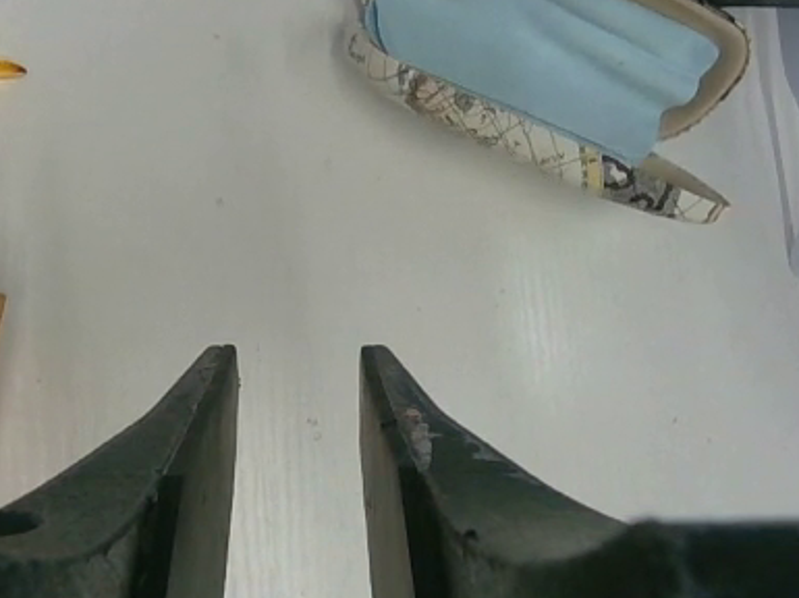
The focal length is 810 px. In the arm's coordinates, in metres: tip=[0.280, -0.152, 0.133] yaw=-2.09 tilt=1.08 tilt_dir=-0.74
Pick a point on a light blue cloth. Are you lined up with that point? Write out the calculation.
Light blue cloth: at (546, 32)
Where the gripper would land if lowered straight down: (156, 373)
Gap right in the picture ≈ 0.133 m
Gap up in the picture ≈ 0.122 m
Picture right, in the arm's axes = (cos(yaw), sin(yaw)) = (cos(-2.09), sin(-2.09)) = (-0.496, -0.868)
Picture up, in the arm's axes = (-sin(yaw), cos(yaw)) = (0.868, -0.496)
Move = gap right × picture right + gap up × picture up = 0.133 × (-0.496, -0.868) + 0.122 × (0.868, -0.496) = (0.040, -0.176) m
Goal = tip + move = (0.280, -0.152) + (0.040, -0.176) = (0.320, -0.328) m
Length of the move = √(0.040² + (-0.176)²) = 0.180 m
Lined up (within 0.02 m)? 0.180 ≥ 0.02, so no
